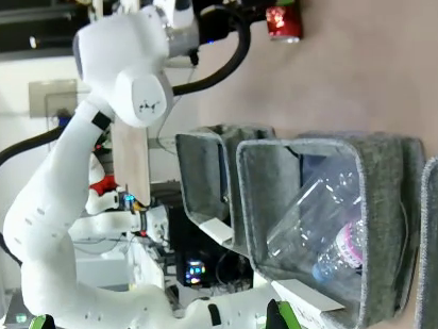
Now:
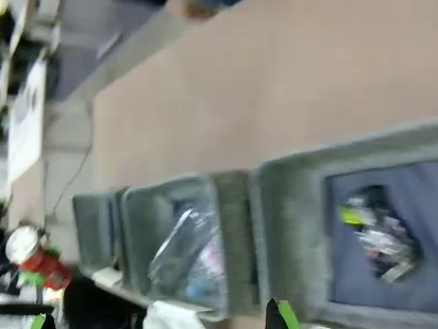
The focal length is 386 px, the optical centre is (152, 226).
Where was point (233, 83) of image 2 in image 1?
[381, 14]
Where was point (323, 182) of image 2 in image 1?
out of view
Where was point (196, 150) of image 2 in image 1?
[330, 95]
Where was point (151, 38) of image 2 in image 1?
out of view
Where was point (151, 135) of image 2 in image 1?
[269, 67]
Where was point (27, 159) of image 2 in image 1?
hidden
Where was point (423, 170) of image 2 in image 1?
out of view
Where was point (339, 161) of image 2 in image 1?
out of view
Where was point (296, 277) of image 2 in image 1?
out of view
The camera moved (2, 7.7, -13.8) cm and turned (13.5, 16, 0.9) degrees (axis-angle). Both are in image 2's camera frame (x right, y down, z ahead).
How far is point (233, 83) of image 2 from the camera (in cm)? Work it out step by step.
Match in image 1: (381, 14)
Lens distortion: too large to triangulate
Estimated depth ~ 59.3 cm
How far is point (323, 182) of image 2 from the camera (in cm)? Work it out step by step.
Match in image 1: out of view, so can't triangulate
Estimated depth ~ 45.2 cm
